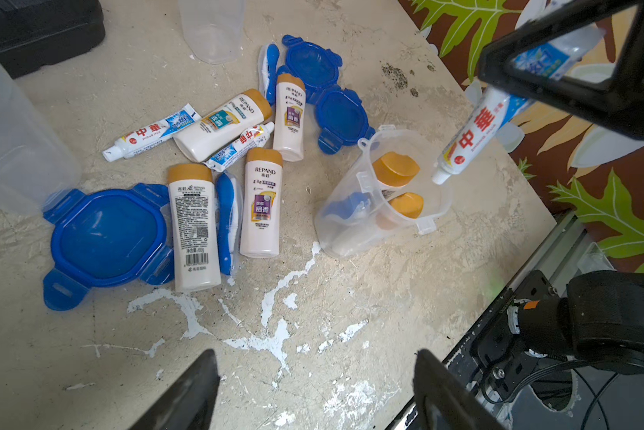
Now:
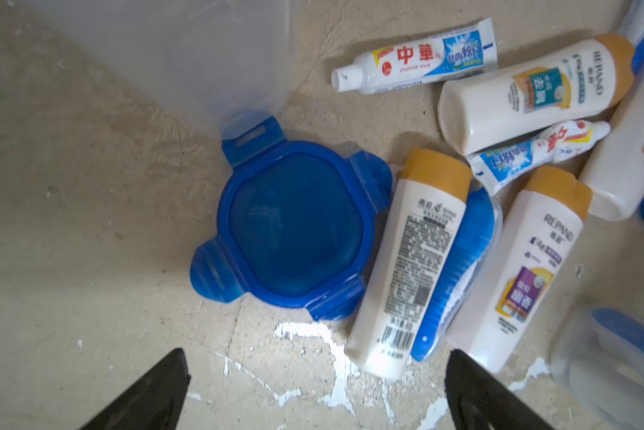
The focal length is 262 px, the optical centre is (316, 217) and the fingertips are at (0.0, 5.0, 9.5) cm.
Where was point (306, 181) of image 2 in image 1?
[109, 210]
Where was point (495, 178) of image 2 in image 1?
[220, 164]
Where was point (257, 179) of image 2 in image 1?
[74, 222]
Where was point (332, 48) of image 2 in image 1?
[103, 145]
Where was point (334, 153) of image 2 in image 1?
[121, 190]
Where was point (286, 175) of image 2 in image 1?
[94, 212]
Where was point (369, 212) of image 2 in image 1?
[156, 208]
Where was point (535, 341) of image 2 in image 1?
[306, 234]
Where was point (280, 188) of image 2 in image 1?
[92, 221]
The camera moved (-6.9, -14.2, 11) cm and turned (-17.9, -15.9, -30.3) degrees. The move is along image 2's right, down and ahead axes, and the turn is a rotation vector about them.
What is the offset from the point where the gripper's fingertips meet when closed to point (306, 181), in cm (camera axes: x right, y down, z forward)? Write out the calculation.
In image 1: (109, 210)
Lens distortion: small
Without the rotation = (109, 210) rotated by (17.9, 15.9, 30.3) degrees = (239, 52)
Parallax in y = 52 - 181 = -129 px
Pixels from centre = 52 - 217 = -165 px
Depth = (focal length * move down - pixels from centre * move ahead) / parallax = (262 * (-14.2) - (-165) * 11) / (-129) = (-3720.4 - (-1815)) / (-129) = -1905.4 / (-129) = 14.8 cm
Right of the camera = (x - centre x) * depth / focal length = (306 - 316) * 14.8 / 262 = -0.6 cm
Down from the camera = (y - centre y) * depth / focal length = (181 - 217) * 14.8 / 262 = -2.0 cm
From the fingertips = (right, down, depth) - fingertips = (-0.6, -2.0, 14.8) - (0.0, 5.0, 9.5) = (-0.6, -7.0, 5.3) cm
Between the fingers? no
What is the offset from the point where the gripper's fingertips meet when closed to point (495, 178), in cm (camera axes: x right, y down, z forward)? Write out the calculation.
In image 1: (220, 164)
Lens distortion: small
Without the rotation = (220, 164) rotated by (17.9, 15.9, 30.3) degrees = (352, 50)
Parallax in x = 352 - 495 = -143 px
Pixels from centre = 352 - 316 = 36 px
Depth = (focal length * move right - pixels from centre * move ahead) / parallax = (262 * (-6.9) - 36 * 11) / (-143) = (-1807.8 - 396) / (-143) = -2203.8 / (-143) = 15.4 cm
Right of the camera = (x - centre x) * depth / focal length = (495 - 316) * 15.4 / 262 = 10.5 cm
Down from the camera = (y - centre y) * depth / focal length = (178 - 217) * 15.4 / 262 = -2.3 cm
From the fingertips = (right, down, depth) - fingertips = (10.5, -2.3, 15.4) - (0.0, 5.0, 9.5) = (10.5, -7.3, 5.9) cm
Between the fingers? no
